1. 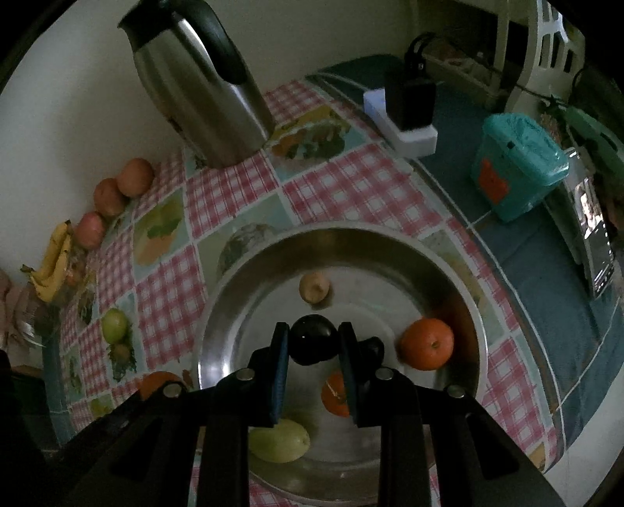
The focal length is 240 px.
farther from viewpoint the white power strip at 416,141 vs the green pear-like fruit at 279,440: The white power strip
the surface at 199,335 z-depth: 187 millimeters
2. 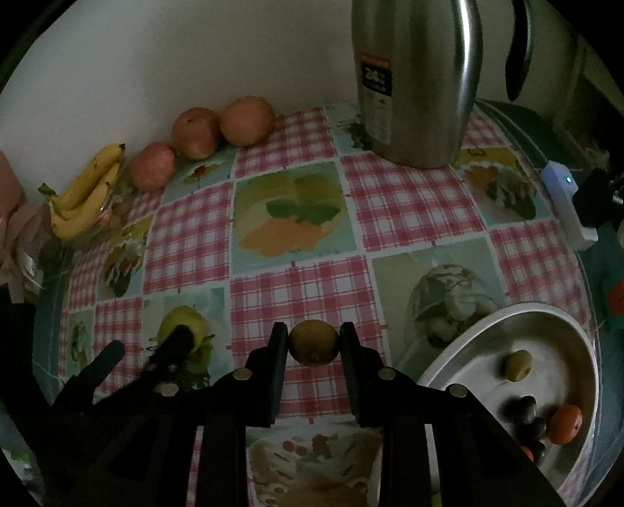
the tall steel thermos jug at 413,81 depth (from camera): 139 millimeters
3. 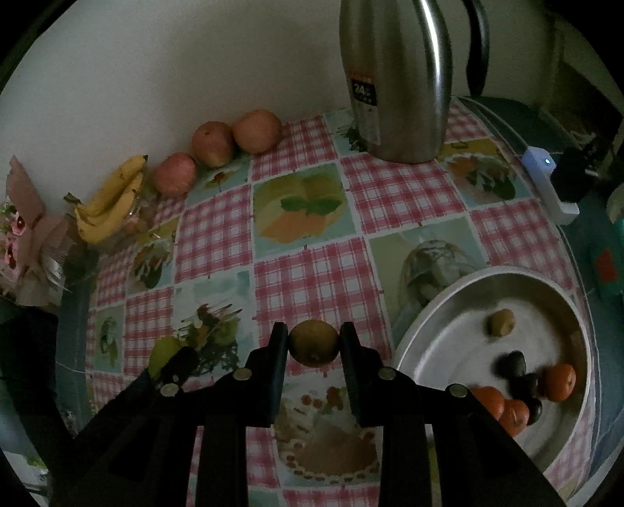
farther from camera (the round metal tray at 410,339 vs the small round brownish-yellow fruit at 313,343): The round metal tray
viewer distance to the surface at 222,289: 260 millimeters
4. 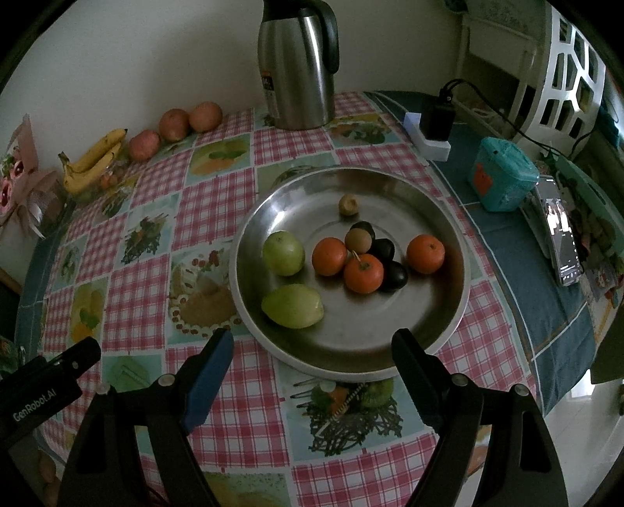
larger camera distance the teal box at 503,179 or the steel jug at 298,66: The steel jug
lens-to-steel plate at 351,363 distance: 182 millimeters
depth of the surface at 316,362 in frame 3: 111 millimeters
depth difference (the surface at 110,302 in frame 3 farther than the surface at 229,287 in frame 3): 55 millimeters
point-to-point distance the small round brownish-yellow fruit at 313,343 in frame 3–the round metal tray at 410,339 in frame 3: 92 millimeters
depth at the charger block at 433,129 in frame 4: 278 millimeters
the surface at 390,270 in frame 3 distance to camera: 220 millimeters
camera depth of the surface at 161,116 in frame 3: 284 millimeters
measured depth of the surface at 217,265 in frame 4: 257 millimeters
